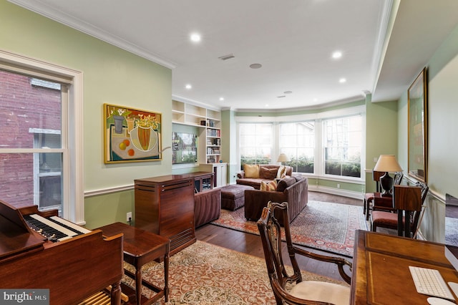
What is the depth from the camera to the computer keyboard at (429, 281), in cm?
98.4
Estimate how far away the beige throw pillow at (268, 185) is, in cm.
402.7
